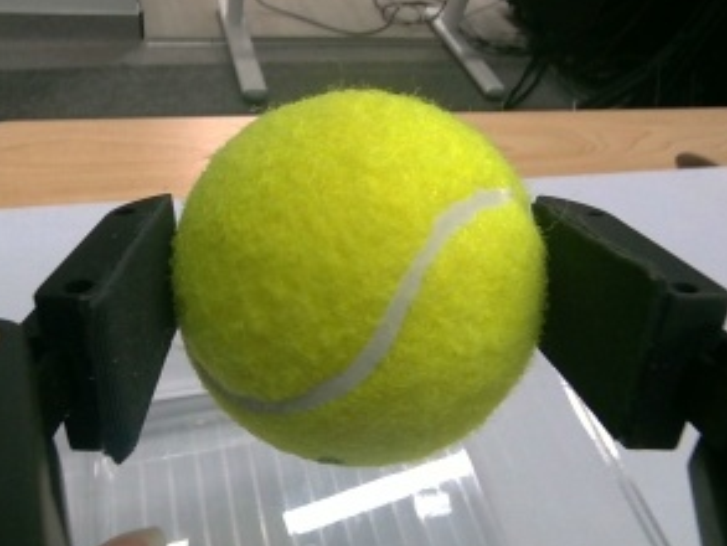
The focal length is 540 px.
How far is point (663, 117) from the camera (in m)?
0.501
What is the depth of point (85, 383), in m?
0.080
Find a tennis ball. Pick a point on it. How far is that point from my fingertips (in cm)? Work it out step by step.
Where the fingertips would meet: pixel (341, 257), depth: about 10.8 cm
Tennis ball: pixel (358, 251), depth: about 8.1 cm
Forward = object depth - fingertip depth = 8.1 - 10.8 = -2.7 cm
Right of the fingertips: about 0.1 cm
Down from the fingertips: about 0.0 cm
Straight-line distance = sqrt(forward^2 + right^2 + down^2) = sqrt((-2.7)^2 + 0.1^2 + 0.0^2) = 2.7 cm
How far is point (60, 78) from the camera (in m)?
1.417
